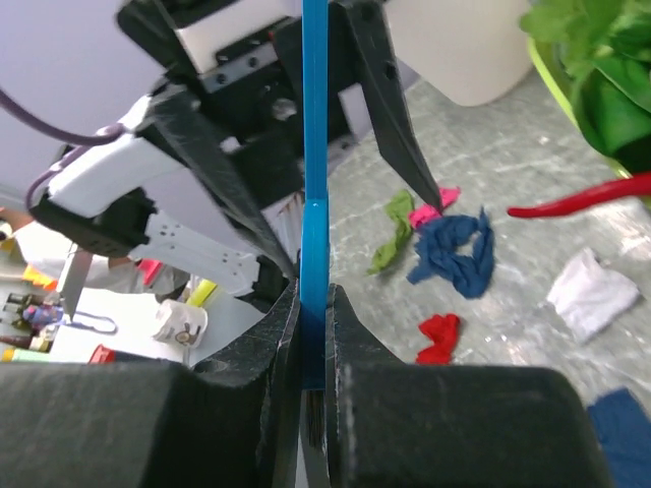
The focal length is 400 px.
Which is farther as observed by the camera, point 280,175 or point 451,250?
point 451,250

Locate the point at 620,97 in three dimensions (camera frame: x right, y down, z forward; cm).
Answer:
(25.5, -12.8, 35.0)

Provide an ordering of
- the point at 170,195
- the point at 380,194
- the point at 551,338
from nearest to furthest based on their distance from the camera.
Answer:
the point at 551,338 → the point at 380,194 → the point at 170,195

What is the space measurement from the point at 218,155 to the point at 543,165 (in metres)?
0.436

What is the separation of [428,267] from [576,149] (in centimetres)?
23.6

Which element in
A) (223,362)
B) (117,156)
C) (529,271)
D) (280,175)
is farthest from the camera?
(529,271)

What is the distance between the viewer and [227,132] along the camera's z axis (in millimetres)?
240

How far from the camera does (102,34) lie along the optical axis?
652mm

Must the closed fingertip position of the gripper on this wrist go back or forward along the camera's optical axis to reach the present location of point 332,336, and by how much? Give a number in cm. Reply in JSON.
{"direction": "back", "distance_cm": 5.7}

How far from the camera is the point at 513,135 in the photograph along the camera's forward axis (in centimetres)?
55.0

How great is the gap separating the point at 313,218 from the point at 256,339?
0.053 metres

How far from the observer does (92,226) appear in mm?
464

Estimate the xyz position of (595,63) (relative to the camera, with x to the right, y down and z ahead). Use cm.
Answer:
(24.6, -16.7, 37.1)

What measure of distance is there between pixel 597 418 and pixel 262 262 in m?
0.500

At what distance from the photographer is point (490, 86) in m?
0.574

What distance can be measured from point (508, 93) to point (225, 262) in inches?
19.55

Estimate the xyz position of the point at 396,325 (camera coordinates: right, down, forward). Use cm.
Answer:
(9.3, 12.4, 58.9)

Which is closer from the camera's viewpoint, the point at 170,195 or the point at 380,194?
the point at 380,194

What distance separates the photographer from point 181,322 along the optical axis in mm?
912

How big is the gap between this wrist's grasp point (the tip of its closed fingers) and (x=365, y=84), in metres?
0.141

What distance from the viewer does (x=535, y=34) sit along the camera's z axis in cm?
43.4

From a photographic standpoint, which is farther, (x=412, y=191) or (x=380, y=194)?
(x=380, y=194)

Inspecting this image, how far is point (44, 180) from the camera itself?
1.445ft

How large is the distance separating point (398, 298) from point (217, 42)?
46.2cm

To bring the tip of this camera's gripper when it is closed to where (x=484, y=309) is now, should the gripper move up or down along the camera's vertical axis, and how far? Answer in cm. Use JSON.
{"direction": "down", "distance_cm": 6.5}

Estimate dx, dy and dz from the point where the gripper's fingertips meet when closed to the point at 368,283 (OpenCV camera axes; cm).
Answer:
(6.5, 5.1, 51.8)

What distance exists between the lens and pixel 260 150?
24.8 centimetres
